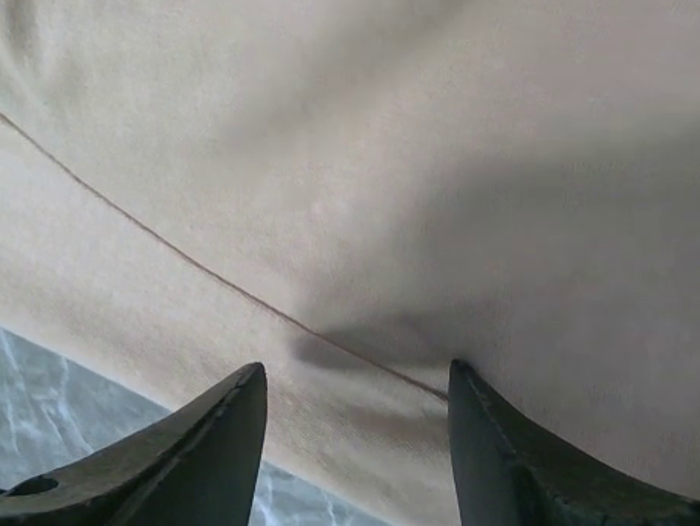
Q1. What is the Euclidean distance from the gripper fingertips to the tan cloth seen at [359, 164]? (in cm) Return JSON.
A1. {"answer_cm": 5.2}

